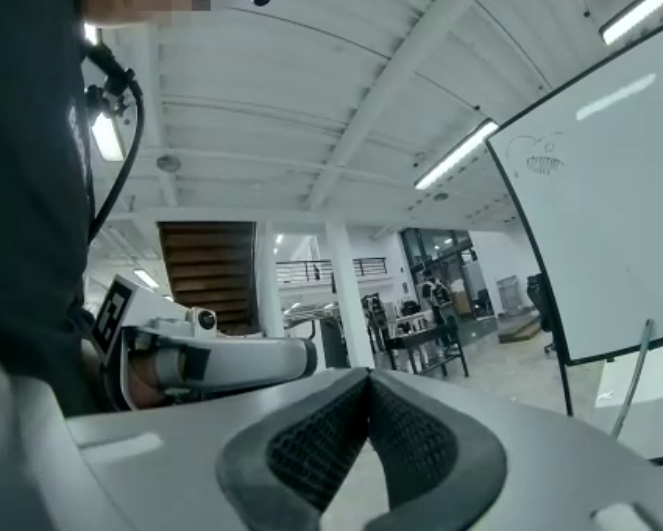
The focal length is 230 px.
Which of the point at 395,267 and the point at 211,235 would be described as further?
the point at 395,267

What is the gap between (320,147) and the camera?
224.8cm

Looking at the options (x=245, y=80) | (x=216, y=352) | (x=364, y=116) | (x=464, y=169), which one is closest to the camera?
(x=216, y=352)

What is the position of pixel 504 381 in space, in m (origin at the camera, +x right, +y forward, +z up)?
(2.034, 2.244, -1.465)

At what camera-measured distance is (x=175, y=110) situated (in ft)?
5.008

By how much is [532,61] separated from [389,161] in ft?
6.040

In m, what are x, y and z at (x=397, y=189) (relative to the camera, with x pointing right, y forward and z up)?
(0.936, 3.227, 1.106)

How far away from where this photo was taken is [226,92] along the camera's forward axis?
149.8 cm

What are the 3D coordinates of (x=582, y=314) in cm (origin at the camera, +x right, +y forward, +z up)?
(74.6, 47.0, -16.6)

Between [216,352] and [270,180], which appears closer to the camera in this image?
[216,352]

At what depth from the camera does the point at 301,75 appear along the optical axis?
1465 mm

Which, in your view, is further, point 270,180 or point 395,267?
point 395,267

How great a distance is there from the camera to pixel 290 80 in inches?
58.65

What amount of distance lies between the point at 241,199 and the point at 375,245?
3.077 meters

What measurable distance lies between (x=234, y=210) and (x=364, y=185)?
1.665m

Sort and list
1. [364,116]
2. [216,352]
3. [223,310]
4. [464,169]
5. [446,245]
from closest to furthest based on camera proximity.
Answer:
[216,352] < [364,116] < [464,169] < [223,310] < [446,245]

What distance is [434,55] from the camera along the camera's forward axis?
1.306m

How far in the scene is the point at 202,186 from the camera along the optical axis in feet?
8.295

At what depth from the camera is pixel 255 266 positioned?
360.0 cm

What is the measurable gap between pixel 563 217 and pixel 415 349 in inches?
106.83

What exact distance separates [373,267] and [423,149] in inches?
115.54

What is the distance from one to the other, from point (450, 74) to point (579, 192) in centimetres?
171.5

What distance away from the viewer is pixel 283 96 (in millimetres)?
1615
